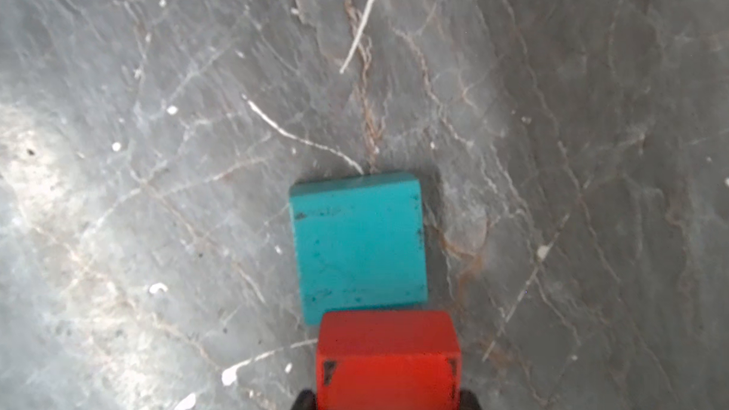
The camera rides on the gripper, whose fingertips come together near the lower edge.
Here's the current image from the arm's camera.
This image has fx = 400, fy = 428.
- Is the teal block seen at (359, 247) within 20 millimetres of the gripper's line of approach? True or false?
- false
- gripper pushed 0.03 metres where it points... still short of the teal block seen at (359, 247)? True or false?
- false
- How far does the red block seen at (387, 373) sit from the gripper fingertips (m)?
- 0.020 metres
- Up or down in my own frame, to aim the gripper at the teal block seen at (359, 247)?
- up
